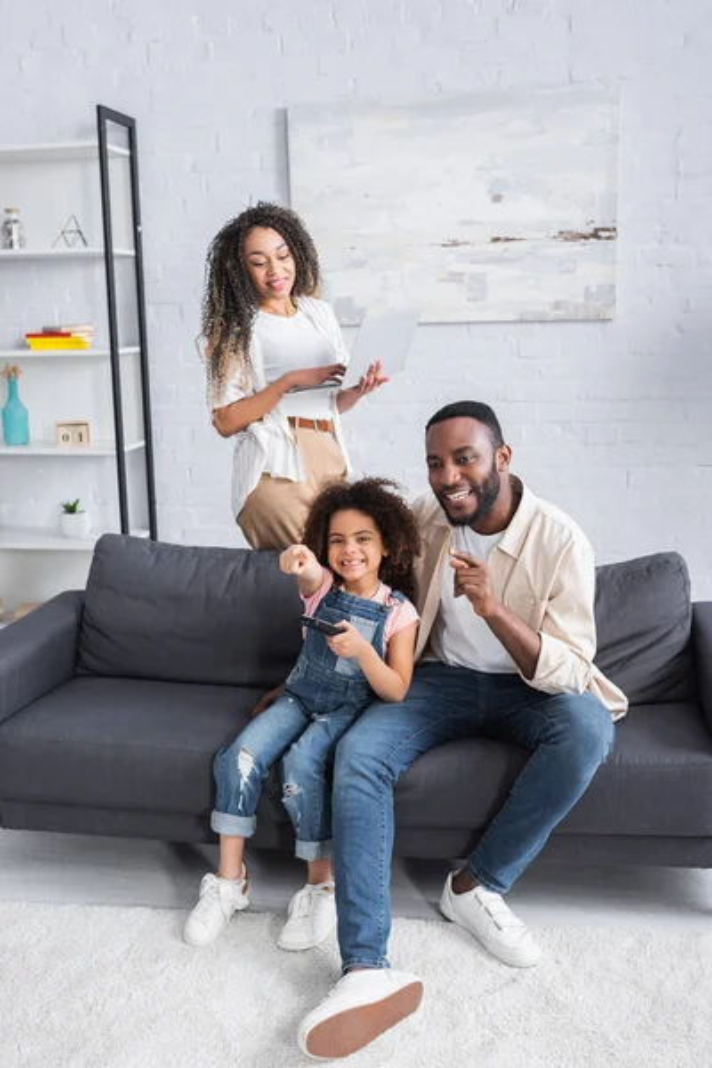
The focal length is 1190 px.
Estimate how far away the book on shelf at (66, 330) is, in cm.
421.1
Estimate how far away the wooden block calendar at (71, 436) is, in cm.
439.8
